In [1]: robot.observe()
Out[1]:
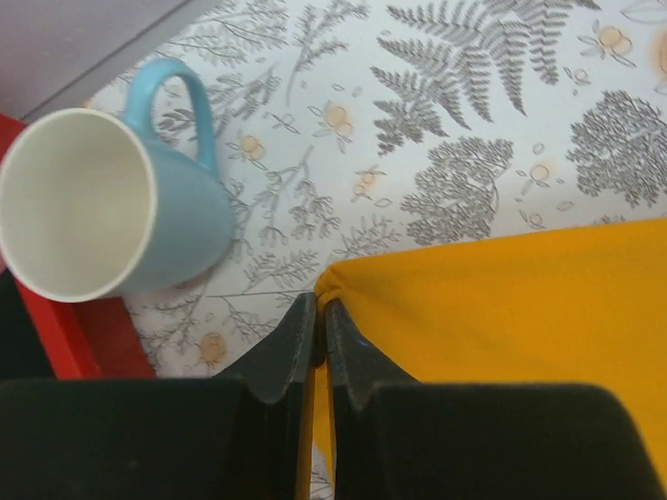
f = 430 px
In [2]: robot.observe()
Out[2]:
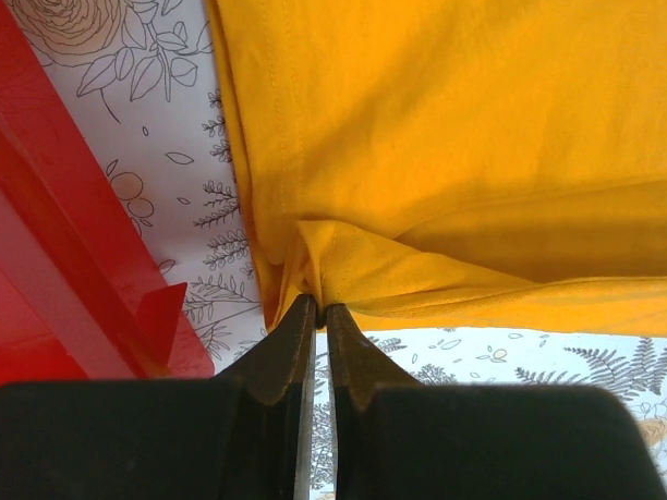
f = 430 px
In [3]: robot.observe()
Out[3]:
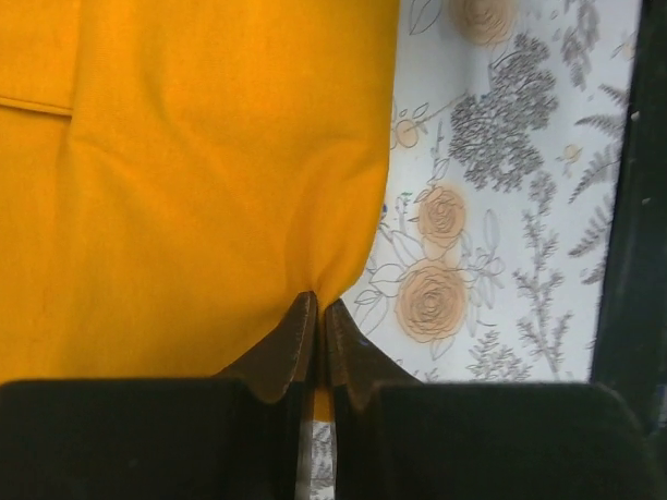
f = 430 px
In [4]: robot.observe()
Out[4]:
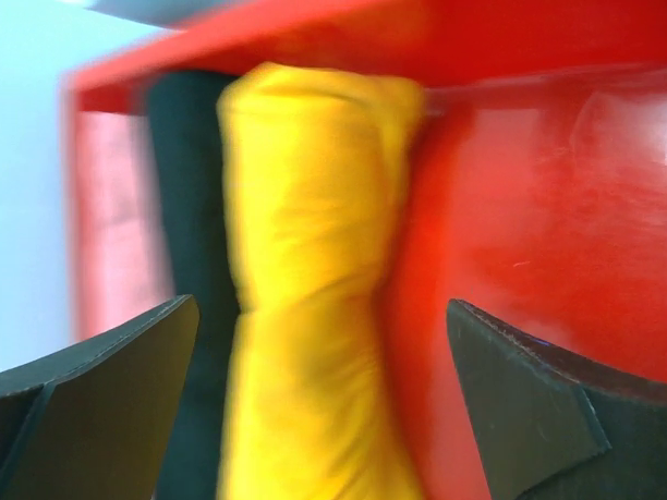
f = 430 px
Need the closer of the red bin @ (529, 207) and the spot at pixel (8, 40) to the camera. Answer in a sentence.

In the depth comparison of the red bin @ (529, 207) and the spot at pixel (8, 40), the closer one is the red bin @ (529, 207).

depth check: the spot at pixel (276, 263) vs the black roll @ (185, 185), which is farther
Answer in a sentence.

Of the two, the spot at pixel (276, 263) and the black roll @ (185, 185), the farther is the black roll @ (185, 185).

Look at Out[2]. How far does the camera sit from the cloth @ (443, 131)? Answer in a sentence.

The distance from the camera to the cloth @ (443, 131) is 166 millimeters.

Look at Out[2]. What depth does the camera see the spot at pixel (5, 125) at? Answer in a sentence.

The camera is separated from the spot at pixel (5, 125) by 88 millimeters.

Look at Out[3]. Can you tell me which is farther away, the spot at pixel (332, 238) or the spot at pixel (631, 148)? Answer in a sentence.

Of the spot at pixel (332, 238) and the spot at pixel (631, 148), the more remote from the camera is the spot at pixel (631, 148).

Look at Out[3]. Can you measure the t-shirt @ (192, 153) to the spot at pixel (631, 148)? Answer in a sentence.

The Euclidean distance from the t-shirt @ (192, 153) to the spot at pixel (631, 148) measures 252 millimeters.

